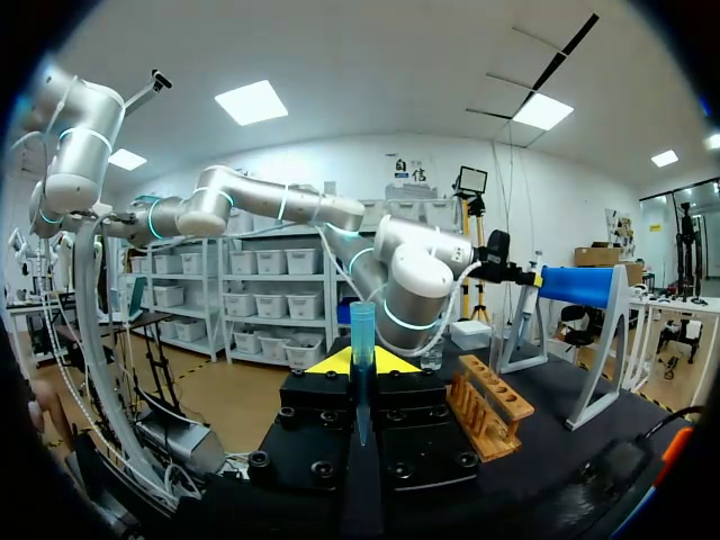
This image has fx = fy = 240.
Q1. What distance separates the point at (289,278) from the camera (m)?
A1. 2.08

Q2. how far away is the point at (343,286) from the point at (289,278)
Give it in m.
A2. 0.69

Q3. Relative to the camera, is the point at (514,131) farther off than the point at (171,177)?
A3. no

